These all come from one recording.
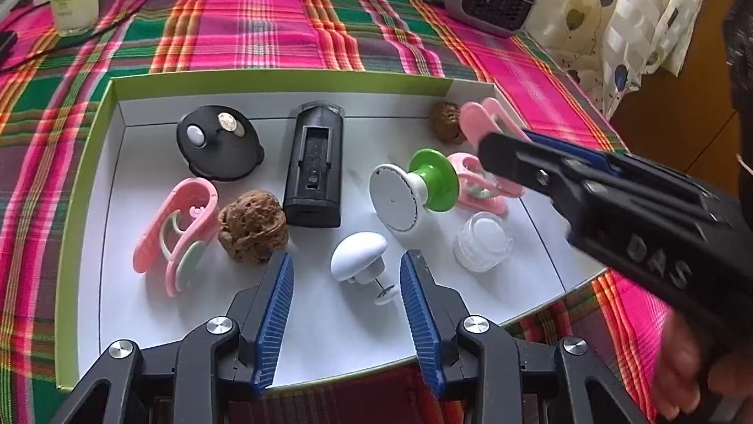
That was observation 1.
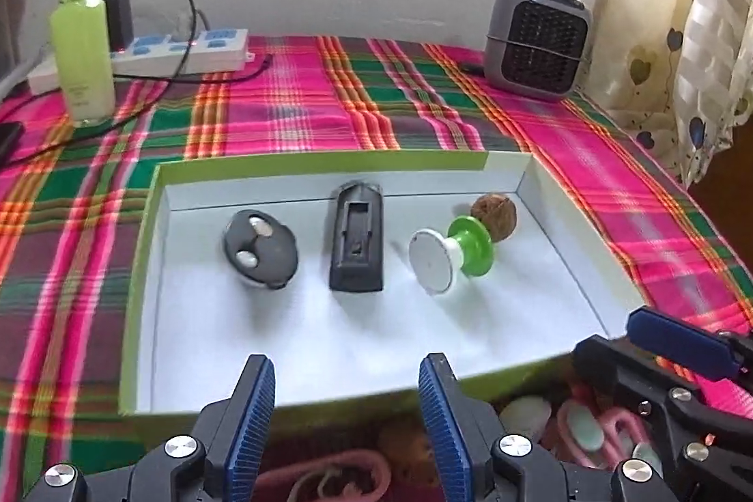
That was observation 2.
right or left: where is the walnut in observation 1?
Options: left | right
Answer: left
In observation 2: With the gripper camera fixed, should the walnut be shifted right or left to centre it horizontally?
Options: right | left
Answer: left
